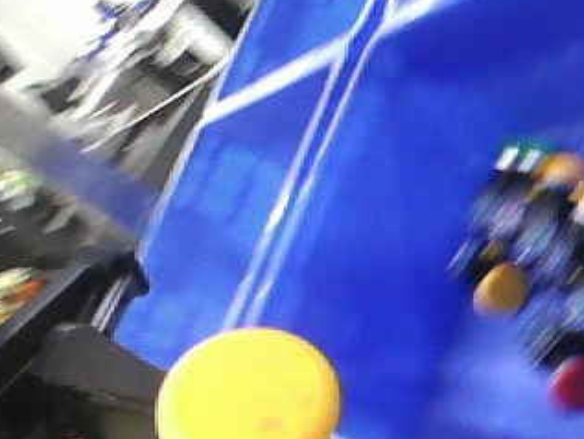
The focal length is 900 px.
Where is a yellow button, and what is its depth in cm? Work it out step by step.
Pixel: (251, 404)
Opposite edges: (157, 409), (339, 409)
Size in the image = 339 − 157 = 182 px
Real size ≈ 3.7 cm
Distance from the camera = focal length × real size ÷ size in the image = 900 × 3.7 ÷ 182 = 18.3 cm
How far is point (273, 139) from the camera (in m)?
1.014
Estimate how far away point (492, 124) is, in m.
0.730
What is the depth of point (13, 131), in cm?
99.3
